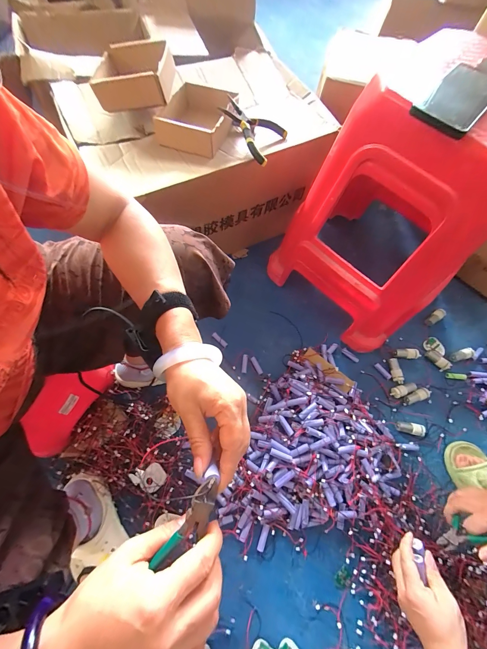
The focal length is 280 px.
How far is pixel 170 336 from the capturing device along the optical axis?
0.282 m

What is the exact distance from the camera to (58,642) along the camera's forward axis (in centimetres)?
18.7

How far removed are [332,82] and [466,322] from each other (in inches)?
30.62

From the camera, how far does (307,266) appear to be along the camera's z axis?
0.680 metres

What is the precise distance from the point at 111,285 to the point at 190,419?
23.2 cm

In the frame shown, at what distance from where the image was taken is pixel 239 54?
2.390ft

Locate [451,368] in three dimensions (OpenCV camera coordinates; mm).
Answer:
(577, 122, 764)

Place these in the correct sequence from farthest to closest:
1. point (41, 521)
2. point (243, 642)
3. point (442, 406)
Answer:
1. point (442, 406)
2. point (243, 642)
3. point (41, 521)

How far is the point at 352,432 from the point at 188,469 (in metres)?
0.388

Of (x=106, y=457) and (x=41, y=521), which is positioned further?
(x=106, y=457)

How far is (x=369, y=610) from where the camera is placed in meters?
0.551

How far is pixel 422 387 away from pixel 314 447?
34.6 cm

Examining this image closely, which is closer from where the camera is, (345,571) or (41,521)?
(41,521)

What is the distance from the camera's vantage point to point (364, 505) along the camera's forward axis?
1.979 feet

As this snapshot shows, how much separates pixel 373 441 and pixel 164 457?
0.481 meters

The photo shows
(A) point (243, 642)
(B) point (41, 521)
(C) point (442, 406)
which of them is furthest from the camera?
(C) point (442, 406)

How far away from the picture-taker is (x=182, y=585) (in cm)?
20.4

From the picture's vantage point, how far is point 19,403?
0.350m

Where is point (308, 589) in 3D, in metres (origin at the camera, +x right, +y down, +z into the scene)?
(0.132, 0.539, 0.560)

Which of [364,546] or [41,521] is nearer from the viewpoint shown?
[41,521]

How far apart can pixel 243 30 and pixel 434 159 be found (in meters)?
0.917

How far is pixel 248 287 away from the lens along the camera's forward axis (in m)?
0.831

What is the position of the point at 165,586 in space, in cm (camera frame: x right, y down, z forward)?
(-5.7, 19.1, 20.2)
